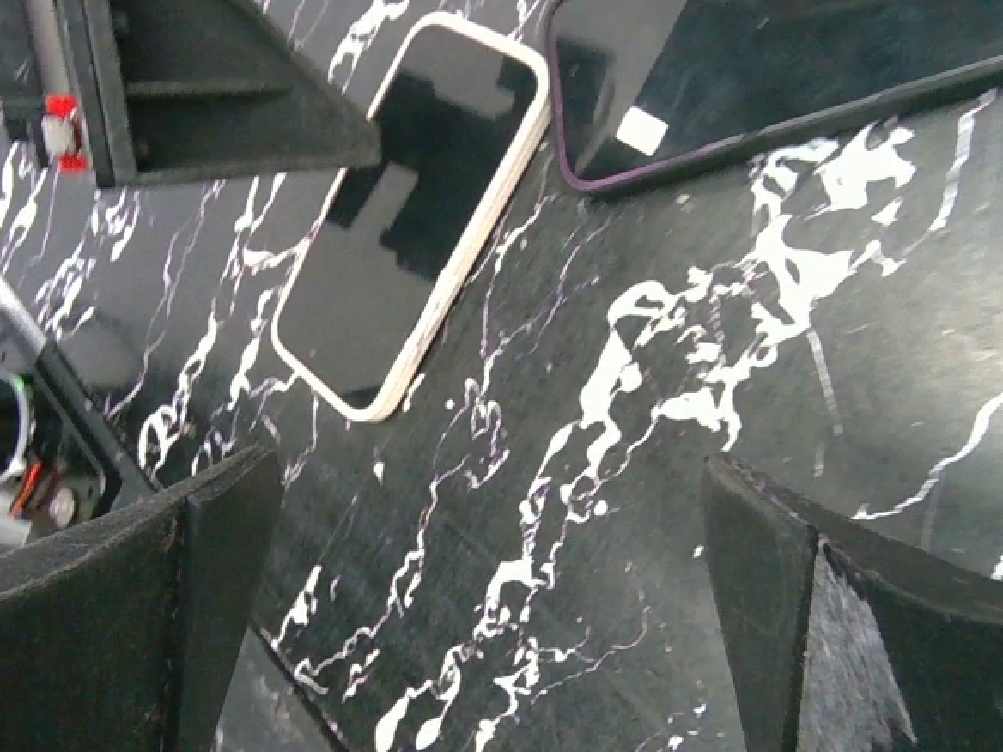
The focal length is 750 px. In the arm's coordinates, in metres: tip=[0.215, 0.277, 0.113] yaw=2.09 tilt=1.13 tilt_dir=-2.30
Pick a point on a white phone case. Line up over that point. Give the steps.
White phone case: at (483, 220)
Going straight down, the gripper lands at: (671, 475)
Error right in the picture ≈ -0.062 m
Error up in the picture ≈ 0.091 m
Picture right, in the arm's axes = (cos(yaw), sin(yaw)) = (cos(2.09), sin(2.09)) = (-0.496, 0.868)
Picture up, in the arm's axes = (-sin(yaw), cos(yaw)) = (-0.868, -0.496)
Move = error right × picture right + error up × picture up = -0.062 × (-0.496, 0.868) + 0.091 × (-0.868, -0.496) = (-0.048, -0.099) m
Goal = tip + move = (0.215, 0.277) + (-0.048, -0.099) = (0.167, 0.178) m
Distance to move = √((-0.048)² + (-0.099)²) = 0.110 m
Lined up already (within 0.02 m)? 0.110 ≥ 0.02, so no
